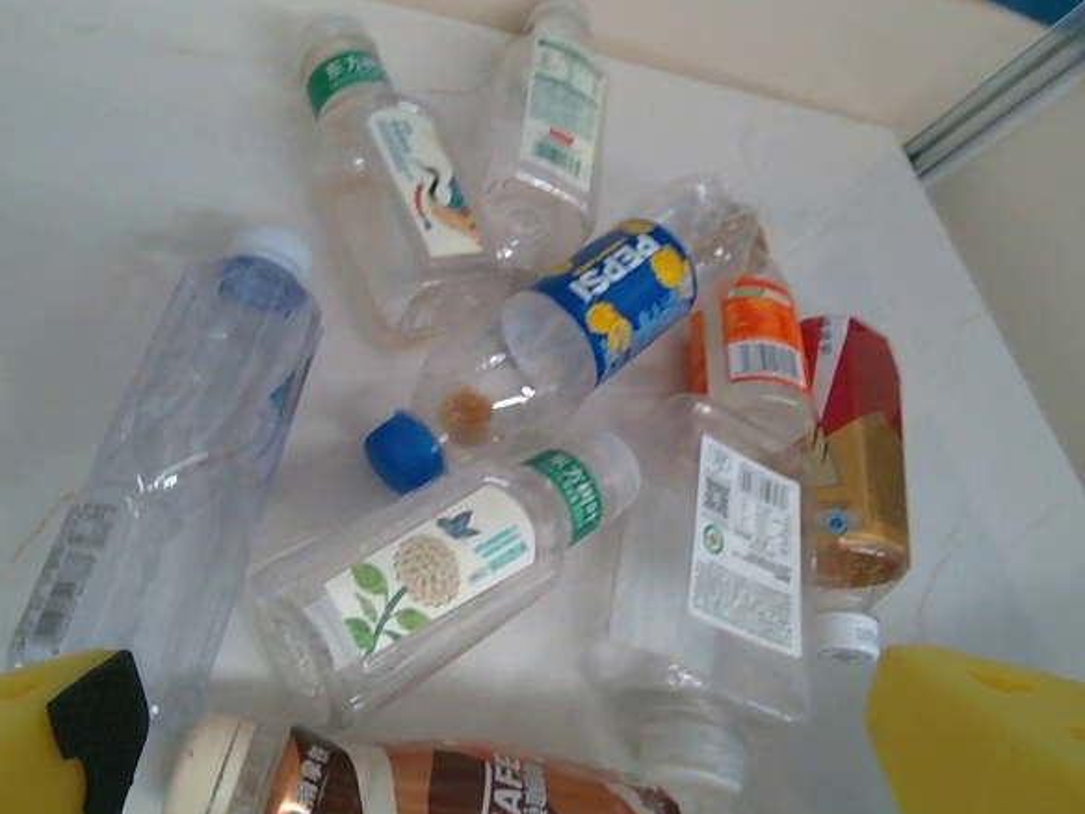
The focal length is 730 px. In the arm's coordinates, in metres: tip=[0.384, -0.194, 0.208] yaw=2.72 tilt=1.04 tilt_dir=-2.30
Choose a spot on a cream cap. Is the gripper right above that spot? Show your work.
Cream cap: pixel (209, 775)
Going straight down, the gripper lands at: (262, 764)
Gap right in the picture ≈ -0.014 m
Gap up in the picture ≈ -0.003 m
Picture right, in the arm's axes = (cos(yaw), sin(yaw)) = (cos(2.72), sin(2.72)) = (-0.912, 0.409)
Picture up, in the arm's axes = (-sin(yaw), cos(yaw)) = (-0.409, -0.912)
Move = gap right × picture right + gap up × picture up = -0.014 × (-0.912, 0.409) + (-0.003) × (-0.409, -0.912) = (0.014, -0.003) m
Goal = tip + move = (0.384, -0.194) + (0.014, -0.003) = (0.398, -0.197) m
Distance to move = √(0.014² + (-0.003)²) = 0.014 m
Lined up (within 0.02 m)? 0.014 < 0.02, so yes
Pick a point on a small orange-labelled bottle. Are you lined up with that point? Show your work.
Small orange-labelled bottle: pixel (751, 331)
Going straight down, the gripper lands at: (262, 764)
Gap right in the picture ≈ 0.207 m
Gap up in the picture ≈ 0.203 m
Picture right, in the arm's axes = (cos(yaw), sin(yaw)) = (cos(2.72), sin(2.72)) = (-0.912, 0.409)
Picture up, in the arm's axes = (-sin(yaw), cos(yaw)) = (-0.409, -0.912)
Move = gap right × picture right + gap up × picture up = 0.207 × (-0.912, 0.409) + 0.203 × (-0.409, -0.912) = (-0.272, -0.100) m
Goal = tip + move = (0.384, -0.194) + (-0.272, -0.100) = (0.112, -0.294) m
Distance to move = √((-0.272)² + (-0.100)²) = 0.290 m
Lined up (within 0.02 m)? 0.290 ≥ 0.02, so no
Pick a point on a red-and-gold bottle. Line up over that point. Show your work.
Red-and-gold bottle: pixel (853, 452)
Going straight down, the gripper lands at: (262, 764)
Gap right in the picture ≈ 0.258 m
Gap up in the picture ≈ 0.144 m
Picture right, in the arm's axes = (cos(yaw), sin(yaw)) = (cos(2.72), sin(2.72)) = (-0.912, 0.409)
Picture up, in the arm's axes = (-sin(yaw), cos(yaw)) = (-0.409, -0.912)
Move = gap right × picture right + gap up × picture up = 0.258 × (-0.912, 0.409) + 0.144 × (-0.409, -0.912) = (-0.294, -0.026) m
Goal = tip + move = (0.384, -0.194) + (-0.294, -0.026) = (0.090, -0.220) m
Distance to move = √((-0.294)² + (-0.026)²) = 0.295 m
Lined up before the move (within 0.02 m)? 0.295 ≥ 0.02, so no
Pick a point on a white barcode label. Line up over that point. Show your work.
White barcode label: pixel (742, 545)
Going straight down, the gripper lands at: (262, 764)
Gap right in the picture ≈ 0.186 m
Gap up in the picture ≈ 0.090 m
Picture right, in the arm's axes = (cos(yaw), sin(yaw)) = (cos(2.72), sin(2.72)) = (-0.912, 0.409)
Picture up, in the arm's axes = (-sin(yaw), cos(yaw)) = (-0.409, -0.912)
Move = gap right × picture right + gap up × picture up = 0.186 × (-0.912, 0.409) + 0.090 × (-0.409, -0.912) = (-0.206, -0.006) m
Goal = tip + move = (0.384, -0.194) + (-0.206, -0.006) = (0.178, -0.200) m
Distance to move = √((-0.206)² + (-0.006)²) = 0.206 m
Lined up before the move (within 0.02 m)? 0.206 ≥ 0.02, so no
